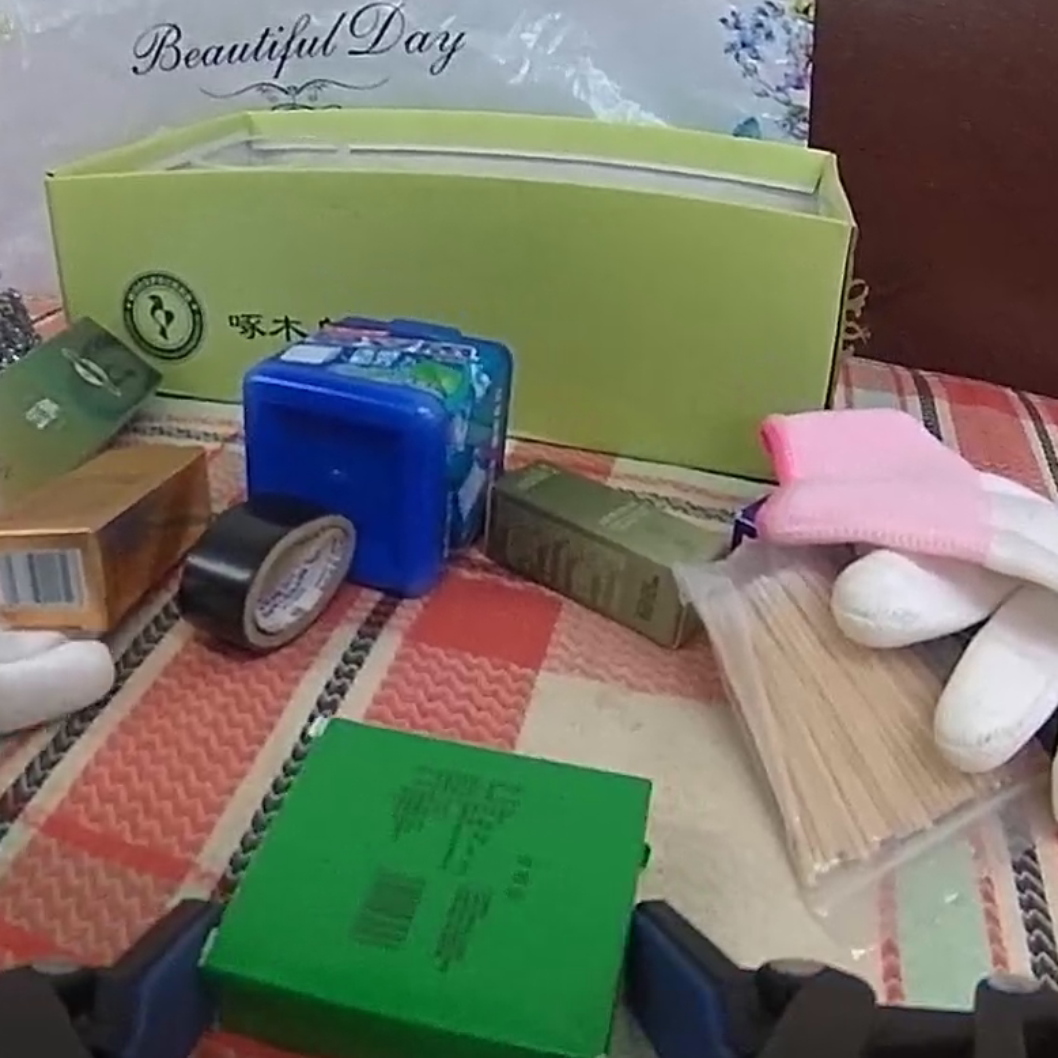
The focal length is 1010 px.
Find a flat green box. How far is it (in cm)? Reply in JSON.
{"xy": [435, 880], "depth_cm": 13.4}
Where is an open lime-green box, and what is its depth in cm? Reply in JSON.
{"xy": [552, 241], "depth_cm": 28.1}
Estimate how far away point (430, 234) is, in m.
0.291
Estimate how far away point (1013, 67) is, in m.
0.323
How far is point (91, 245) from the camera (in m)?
0.331
